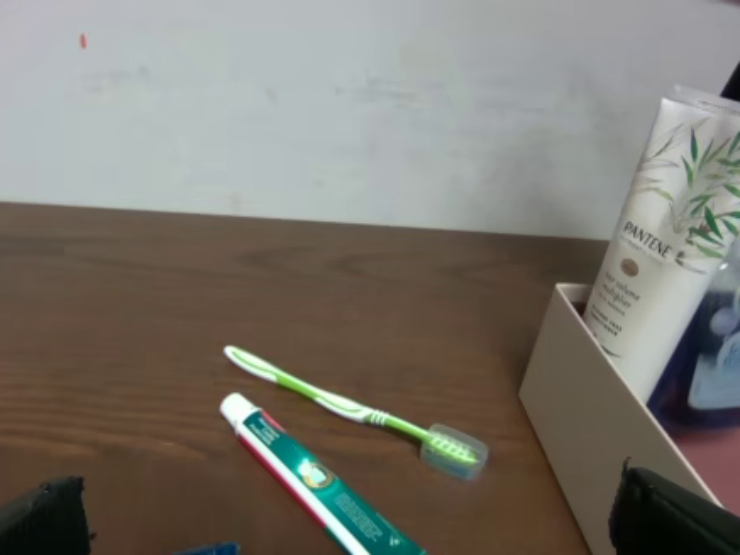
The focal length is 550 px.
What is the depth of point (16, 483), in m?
0.291
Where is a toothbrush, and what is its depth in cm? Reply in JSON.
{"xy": [461, 462], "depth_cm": 31.5}
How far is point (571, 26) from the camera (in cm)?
51.7
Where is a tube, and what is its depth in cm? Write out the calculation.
Pixel: (720, 141)
Endpoints: (601, 344), (736, 104)
Size in the image = √((736 − 601)² + (344 − 104)²) = 275 px
Physical size ≈ 13.0 cm
Depth = focal length × physical size / size in the image = 550 × 13.0 / 275 = 26.0 cm
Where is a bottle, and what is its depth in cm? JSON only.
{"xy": [720, 383], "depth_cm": 30.9}
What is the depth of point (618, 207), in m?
0.625
